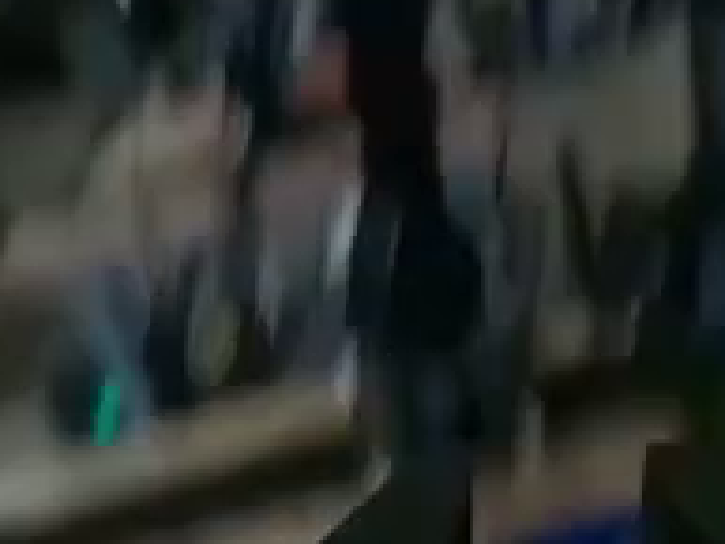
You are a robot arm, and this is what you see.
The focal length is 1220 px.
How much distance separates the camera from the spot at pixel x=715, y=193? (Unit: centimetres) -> About 47 centimetres from the camera.
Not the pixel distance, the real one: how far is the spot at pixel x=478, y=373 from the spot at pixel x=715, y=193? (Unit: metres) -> About 0.36 metres, straight-line.
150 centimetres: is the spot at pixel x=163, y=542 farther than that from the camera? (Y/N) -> N.
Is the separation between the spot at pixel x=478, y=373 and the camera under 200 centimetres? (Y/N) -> Y.
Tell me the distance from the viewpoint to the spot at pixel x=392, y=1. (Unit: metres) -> I'd say 0.69 metres.
